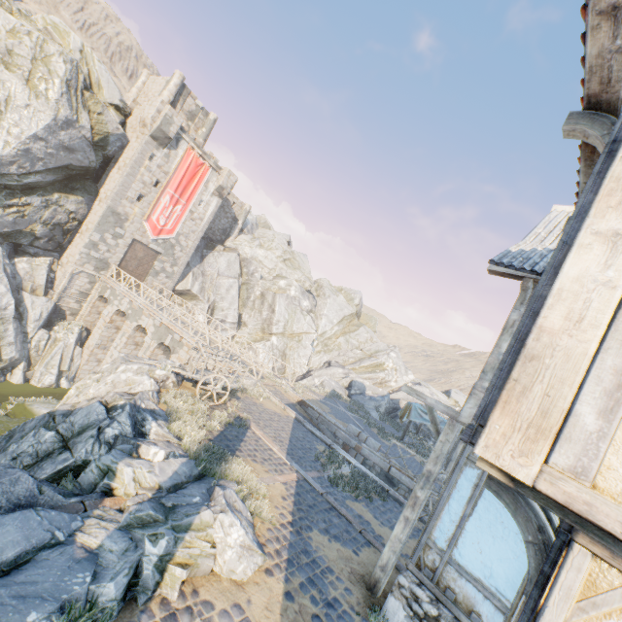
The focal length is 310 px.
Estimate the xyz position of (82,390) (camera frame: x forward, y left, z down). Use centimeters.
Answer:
(925, 681, 236)

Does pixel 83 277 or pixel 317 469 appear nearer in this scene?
pixel 317 469

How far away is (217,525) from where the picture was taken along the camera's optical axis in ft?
17.3

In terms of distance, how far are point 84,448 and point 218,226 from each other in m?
34.1

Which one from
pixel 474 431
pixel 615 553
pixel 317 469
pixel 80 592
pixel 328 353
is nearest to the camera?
pixel 615 553

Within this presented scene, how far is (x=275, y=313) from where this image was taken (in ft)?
125

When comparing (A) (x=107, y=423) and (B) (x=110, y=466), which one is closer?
(B) (x=110, y=466)

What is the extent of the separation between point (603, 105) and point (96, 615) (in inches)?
283

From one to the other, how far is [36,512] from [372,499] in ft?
31.3

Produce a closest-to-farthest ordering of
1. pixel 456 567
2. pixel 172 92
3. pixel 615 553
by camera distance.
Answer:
pixel 615 553 → pixel 456 567 → pixel 172 92

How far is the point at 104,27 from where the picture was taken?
72.2m

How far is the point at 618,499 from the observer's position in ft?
4.57

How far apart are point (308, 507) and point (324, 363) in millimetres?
29170

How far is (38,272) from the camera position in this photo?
2317 centimetres

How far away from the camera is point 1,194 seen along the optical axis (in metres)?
19.8

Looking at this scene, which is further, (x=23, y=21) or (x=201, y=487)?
(x=23, y=21)

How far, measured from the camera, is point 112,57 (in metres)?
71.0

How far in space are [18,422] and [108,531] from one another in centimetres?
1713

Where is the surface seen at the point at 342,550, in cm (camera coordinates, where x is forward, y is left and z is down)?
(727, -74, 560)

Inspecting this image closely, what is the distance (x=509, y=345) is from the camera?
2086 mm

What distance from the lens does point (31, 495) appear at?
14.9 feet

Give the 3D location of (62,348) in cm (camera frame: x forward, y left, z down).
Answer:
(2347, 1874, 282)

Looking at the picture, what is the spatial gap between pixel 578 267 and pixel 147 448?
7.65 m
